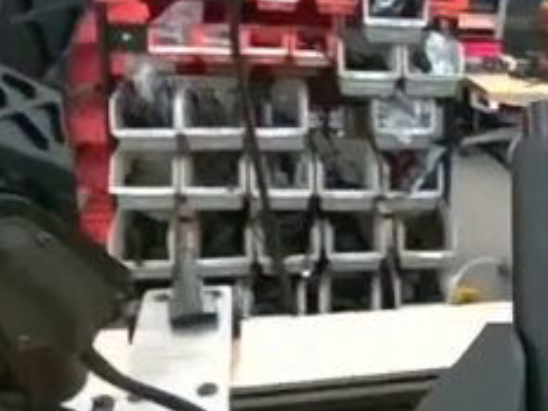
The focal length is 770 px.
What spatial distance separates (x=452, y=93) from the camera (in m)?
1.849

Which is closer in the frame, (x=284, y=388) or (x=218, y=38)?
(x=284, y=388)

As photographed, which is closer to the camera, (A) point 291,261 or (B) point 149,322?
(B) point 149,322

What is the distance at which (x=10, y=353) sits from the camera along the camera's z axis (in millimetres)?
295

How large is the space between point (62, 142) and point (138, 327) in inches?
6.31

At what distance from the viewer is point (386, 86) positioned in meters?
1.838

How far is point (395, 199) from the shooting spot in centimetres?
193.4

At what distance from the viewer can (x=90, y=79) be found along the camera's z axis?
2056 millimetres

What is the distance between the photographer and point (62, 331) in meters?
0.299

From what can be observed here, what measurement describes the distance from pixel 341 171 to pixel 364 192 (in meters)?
0.094

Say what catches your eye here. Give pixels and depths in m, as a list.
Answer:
- thin black pen (539, 246): 0.103 m

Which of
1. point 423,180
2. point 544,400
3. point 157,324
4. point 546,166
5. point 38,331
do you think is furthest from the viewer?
point 423,180

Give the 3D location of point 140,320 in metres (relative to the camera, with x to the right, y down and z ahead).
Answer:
(-0.069, 0.063, 0.448)

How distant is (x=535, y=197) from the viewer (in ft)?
0.355

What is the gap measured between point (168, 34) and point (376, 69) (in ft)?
1.649

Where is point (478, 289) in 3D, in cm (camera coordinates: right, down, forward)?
(69.5, 28.7, 254.5)

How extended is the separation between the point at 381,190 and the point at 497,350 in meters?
1.865

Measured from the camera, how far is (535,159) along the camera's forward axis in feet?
0.368
